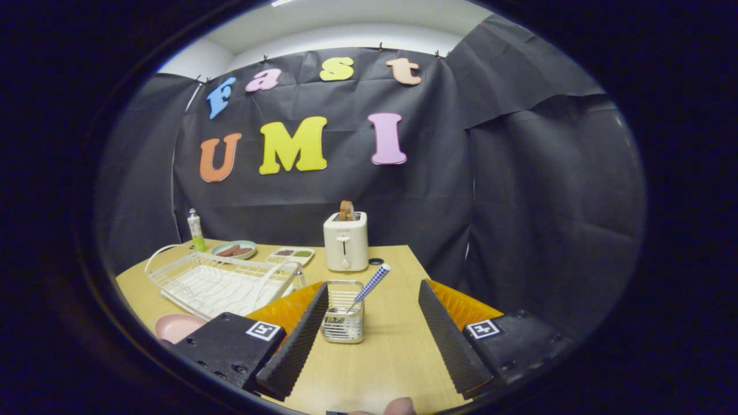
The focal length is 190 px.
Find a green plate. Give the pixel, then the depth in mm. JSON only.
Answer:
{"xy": [234, 249], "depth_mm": 584}

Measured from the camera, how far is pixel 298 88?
0.696 meters

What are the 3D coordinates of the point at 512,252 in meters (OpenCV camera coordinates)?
(0.528, 0.174, 0.549)

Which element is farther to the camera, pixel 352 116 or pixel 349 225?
pixel 352 116

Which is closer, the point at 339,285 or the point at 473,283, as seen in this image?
the point at 339,285

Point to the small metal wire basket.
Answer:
(343,313)

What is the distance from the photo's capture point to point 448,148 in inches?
31.68

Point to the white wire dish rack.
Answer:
(222, 280)

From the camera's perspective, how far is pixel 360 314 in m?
0.241

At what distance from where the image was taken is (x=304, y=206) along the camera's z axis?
0.793 m

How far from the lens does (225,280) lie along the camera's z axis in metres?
0.346

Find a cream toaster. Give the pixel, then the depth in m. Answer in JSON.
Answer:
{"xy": [345, 242], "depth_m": 0.492}

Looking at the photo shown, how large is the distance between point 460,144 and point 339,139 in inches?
22.98

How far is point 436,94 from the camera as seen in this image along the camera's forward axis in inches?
29.95

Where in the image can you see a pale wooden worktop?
[392, 351]

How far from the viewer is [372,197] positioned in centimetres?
82.9

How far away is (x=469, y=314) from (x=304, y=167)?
84.2cm

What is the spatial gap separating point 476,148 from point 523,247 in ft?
1.817

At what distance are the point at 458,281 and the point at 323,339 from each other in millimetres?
914

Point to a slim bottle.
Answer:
[196, 229]

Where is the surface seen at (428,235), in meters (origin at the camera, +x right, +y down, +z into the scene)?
(0.257, 0.123, 0.860)

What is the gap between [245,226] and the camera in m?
0.766

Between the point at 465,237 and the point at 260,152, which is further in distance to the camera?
the point at 465,237
